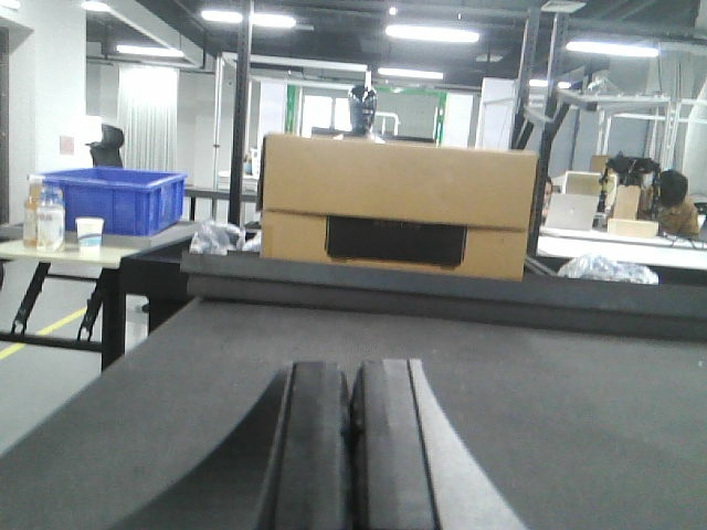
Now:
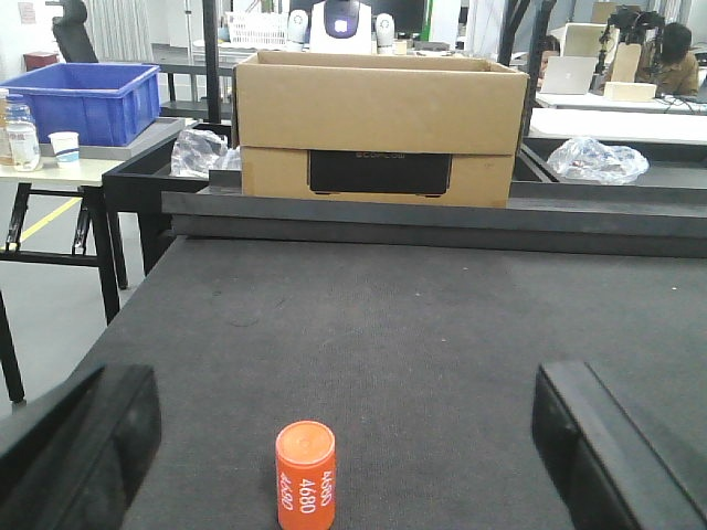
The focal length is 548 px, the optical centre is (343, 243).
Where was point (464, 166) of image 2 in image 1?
[479, 239]
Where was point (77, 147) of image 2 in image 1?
[101, 233]
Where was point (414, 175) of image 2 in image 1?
[429, 246]
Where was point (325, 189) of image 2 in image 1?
[342, 256]
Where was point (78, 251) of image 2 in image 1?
[84, 336]
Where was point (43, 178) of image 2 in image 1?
[63, 258]
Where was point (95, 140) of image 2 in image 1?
[118, 230]
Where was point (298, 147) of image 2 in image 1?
[318, 212]
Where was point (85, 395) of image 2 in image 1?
on the gripper
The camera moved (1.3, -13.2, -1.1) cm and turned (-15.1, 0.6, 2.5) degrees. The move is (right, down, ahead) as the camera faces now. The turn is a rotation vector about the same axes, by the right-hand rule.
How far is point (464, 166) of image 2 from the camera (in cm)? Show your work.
Same point in image 1: (479, 239)
Lens distortion: small
With the camera's turn undone = (479, 239) rotated by (15.1, -0.6, -2.5) degrees = (475, 85)
Parallax in y = 85 − 166 = -81 px
Pixels from centre = 85 − 243 = -158 px
Depth = (focal length × move down − pixels from centre × move ahead) / parallax = (548 × (-13.2) − (-158) × (-1.1)) / (-81) = (-7233.6 − 173.8) / (-81) = -7407.4 / (-81) = 91.4 cm
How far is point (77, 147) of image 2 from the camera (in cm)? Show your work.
Same point in image 1: (101, 233)
Lens distortion: small
With the camera's turn undone = (101, 233) rotated by (15.1, -0.6, -2.5) degrees = (81, 95)
Parallax in y = 95 − 147 = -52 px
Pixels from centre = 95 − 243 = -148 px
Depth = (focal length × move down − pixels from centre × move ahead) / parallax = (548 × (-13.2) − (-148) × (-1.1)) / (-52) = (-7233.6 − 162.8) / (-52) = -7396.4 / (-52) = 142.2 cm
